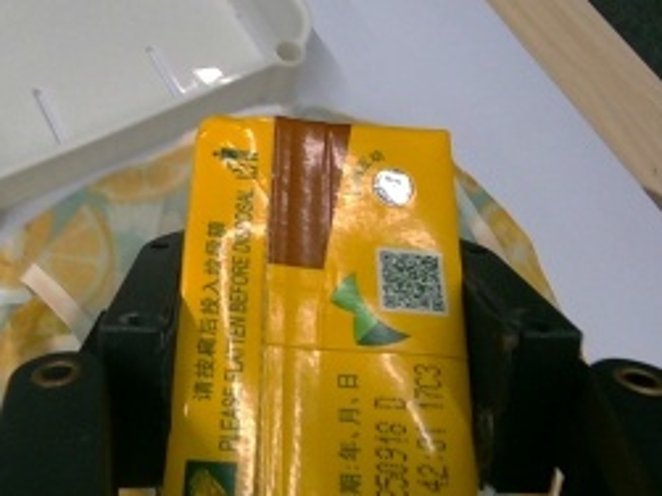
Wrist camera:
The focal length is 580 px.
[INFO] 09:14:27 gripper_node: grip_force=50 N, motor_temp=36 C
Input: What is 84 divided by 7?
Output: 84 divided by 7 is 12.
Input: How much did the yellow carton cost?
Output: I can't tell its price from the photo.
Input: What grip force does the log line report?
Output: The log line reports a grip force of 50 N.
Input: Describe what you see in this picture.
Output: A yellow drink carton with Chinese and English text sits between two black gripper jaws, with a white tray, a fruit-patterned item and a strip of wood around it.
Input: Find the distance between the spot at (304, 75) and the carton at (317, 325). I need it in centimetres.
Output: roughly 26.4 cm
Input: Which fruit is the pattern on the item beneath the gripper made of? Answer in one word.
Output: Oranges
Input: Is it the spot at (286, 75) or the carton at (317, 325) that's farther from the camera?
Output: the spot at (286, 75)
